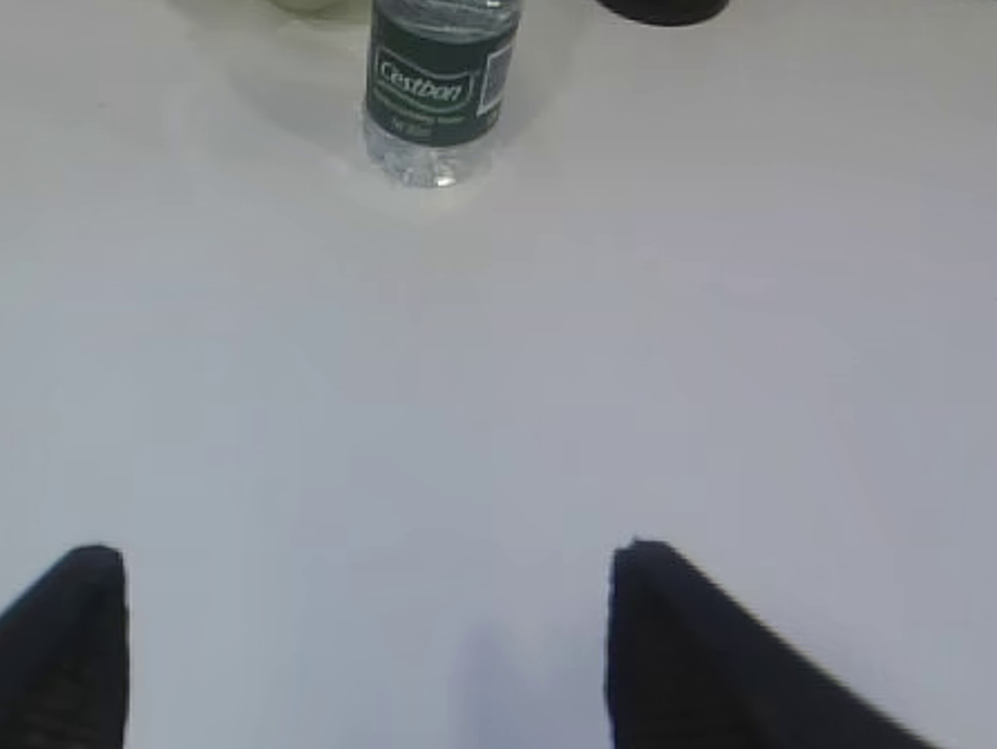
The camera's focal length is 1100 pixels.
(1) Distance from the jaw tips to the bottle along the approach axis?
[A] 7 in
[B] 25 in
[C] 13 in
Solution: [C]
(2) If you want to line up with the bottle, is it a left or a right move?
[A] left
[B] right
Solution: [B]
